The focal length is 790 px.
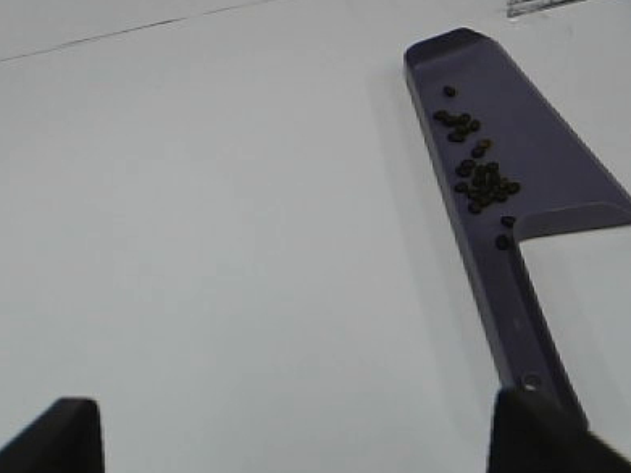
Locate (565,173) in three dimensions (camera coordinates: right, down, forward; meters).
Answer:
(0.160, -0.040, 0.519)

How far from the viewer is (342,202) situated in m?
0.516

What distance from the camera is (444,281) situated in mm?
464

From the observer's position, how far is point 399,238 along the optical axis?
1.612 feet

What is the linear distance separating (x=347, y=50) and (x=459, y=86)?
97 millimetres

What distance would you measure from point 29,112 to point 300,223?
25.2 cm

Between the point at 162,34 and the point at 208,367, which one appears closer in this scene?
the point at 208,367

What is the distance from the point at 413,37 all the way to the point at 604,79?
0.483 ft

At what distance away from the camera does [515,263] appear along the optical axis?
1.506ft

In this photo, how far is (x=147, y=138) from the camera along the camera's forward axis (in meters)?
0.580

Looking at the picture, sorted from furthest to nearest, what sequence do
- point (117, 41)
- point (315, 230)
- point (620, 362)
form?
point (117, 41) → point (315, 230) → point (620, 362)

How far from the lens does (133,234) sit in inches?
20.21

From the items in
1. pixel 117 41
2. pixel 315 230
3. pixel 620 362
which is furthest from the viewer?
pixel 117 41

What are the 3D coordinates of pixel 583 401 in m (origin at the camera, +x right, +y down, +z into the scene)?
(0.133, 0.082, 0.403)

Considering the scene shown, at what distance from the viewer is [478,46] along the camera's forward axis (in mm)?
615

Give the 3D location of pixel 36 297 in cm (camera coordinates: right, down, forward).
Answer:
(-17.1, 3.7, 48.3)

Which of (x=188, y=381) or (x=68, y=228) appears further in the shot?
(x=68, y=228)

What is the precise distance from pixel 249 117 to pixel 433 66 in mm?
146

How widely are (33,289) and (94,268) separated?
0.039 meters

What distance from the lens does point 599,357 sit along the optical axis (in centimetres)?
42.0

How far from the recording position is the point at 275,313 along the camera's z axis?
45.9 centimetres

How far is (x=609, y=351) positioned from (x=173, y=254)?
0.258 m

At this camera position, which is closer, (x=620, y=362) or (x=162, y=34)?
(x=620, y=362)
